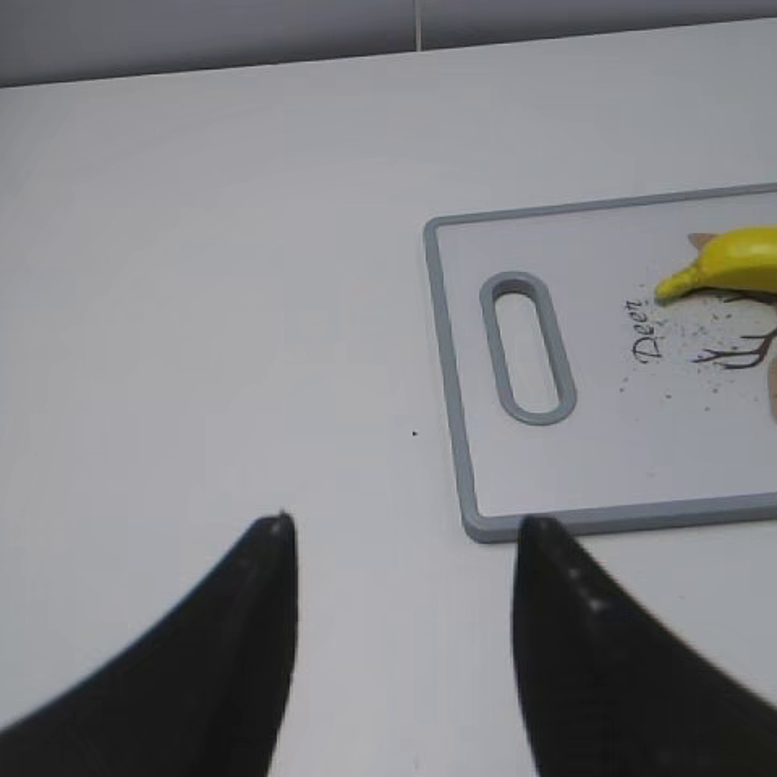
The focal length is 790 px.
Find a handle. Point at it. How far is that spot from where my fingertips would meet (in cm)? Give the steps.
Where the fingertips would meet: at (404, 580), depth ≈ 12.0 cm
Handle: at (501, 284), depth ≈ 47.5 cm
Ahead = object depth − fingertip depth = 47.5 − 12.0 = 35.5 cm
Right of the fingertips ≈ 6.4 cm
Down from the fingertips ≈ -8.1 cm
Total distance = √(ahead² + right² + down²) = √(35.5² + 6.4² + (-8.1)²) = 37.0 cm
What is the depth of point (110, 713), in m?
0.070
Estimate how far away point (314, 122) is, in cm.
61.3
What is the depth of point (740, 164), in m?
0.533
